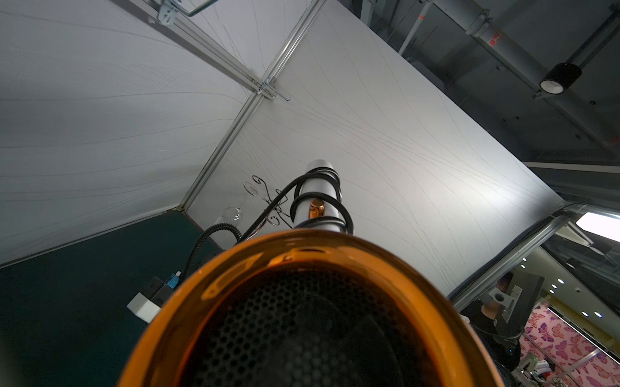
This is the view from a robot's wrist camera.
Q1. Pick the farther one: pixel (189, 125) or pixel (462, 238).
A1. pixel (462, 238)

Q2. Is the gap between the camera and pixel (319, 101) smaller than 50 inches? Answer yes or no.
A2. Yes

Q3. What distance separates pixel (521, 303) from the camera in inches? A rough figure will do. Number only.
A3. 26

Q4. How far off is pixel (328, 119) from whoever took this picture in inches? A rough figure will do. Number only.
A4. 31

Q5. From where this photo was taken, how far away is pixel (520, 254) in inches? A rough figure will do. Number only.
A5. 29

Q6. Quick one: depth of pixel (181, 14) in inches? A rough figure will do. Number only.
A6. 13

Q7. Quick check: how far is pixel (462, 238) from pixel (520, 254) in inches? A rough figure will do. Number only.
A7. 7

